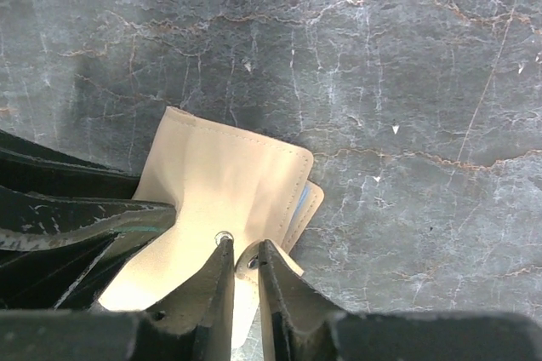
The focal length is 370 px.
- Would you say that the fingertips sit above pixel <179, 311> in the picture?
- yes
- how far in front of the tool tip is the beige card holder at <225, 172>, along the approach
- 3.1 cm
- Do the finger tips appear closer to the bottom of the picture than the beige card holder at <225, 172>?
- yes
